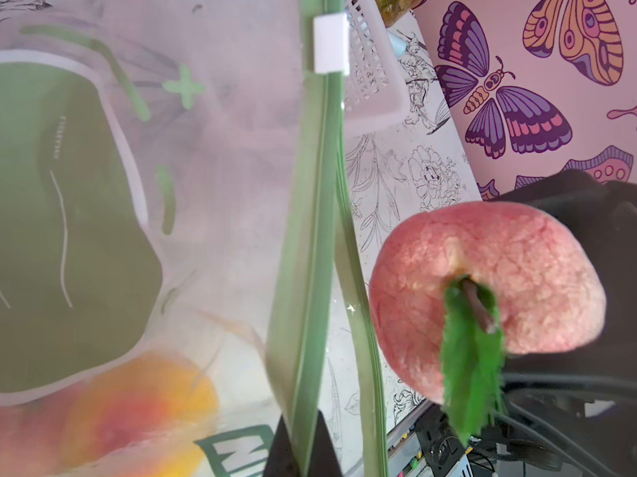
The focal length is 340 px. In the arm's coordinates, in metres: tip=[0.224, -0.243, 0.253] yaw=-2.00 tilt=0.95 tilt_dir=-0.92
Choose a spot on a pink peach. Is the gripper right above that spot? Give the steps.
Pink peach: at (487, 279)
Going straight down, the gripper lands at: (147, 384)
Offset right in the image: about 0.043 m
Offset up in the image: about 0.038 m
Image right, in the arm's axes = (cos(yaw), sin(yaw)) = (cos(-2.00), sin(-2.00)) = (-0.416, -0.909)
Image up, in the arm's axes = (-sin(yaw), cos(yaw)) = (0.909, -0.416)
Move = offset right * image right + offset up * image up = 0.043 * (-0.416, -0.909) + 0.038 * (0.909, -0.416) = (0.017, -0.055) m
New position = tip + move = (0.224, -0.243) + (0.017, -0.055) = (0.241, -0.298) m
Distance to move = sqrt(0.017^2 + (-0.055)^2) = 0.058 m
Lined up (within 0.02 m)? 0.058 >= 0.02, so no
